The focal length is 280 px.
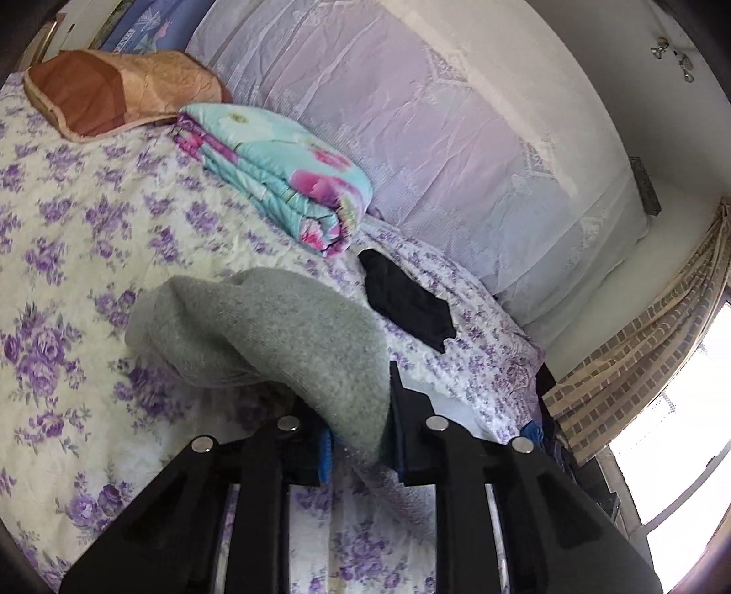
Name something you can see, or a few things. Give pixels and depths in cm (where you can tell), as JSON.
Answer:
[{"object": "bed", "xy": [69, 256]}, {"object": "grey pants", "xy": [293, 334], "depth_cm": 9.4}]

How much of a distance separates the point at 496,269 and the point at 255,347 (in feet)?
3.29

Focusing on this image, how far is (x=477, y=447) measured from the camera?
6.4cm

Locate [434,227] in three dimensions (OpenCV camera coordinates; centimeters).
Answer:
(24.5, -24.6, 90.3)

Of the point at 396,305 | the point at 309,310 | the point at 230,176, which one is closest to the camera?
the point at 309,310

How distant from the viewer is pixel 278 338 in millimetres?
90

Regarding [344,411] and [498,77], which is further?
[498,77]

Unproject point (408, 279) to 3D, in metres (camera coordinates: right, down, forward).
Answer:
(0.123, -0.053, 0.724)

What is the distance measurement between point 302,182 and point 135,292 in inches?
13.97

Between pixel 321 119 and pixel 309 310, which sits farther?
pixel 321 119

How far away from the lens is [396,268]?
0.71 m

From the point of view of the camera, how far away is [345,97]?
2.239ft

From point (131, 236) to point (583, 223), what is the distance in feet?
4.37

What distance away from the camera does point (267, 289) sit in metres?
0.11

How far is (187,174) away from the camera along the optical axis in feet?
1.20

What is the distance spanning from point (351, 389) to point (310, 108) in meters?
0.89

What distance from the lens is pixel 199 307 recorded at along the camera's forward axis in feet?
0.33

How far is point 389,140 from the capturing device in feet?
2.49
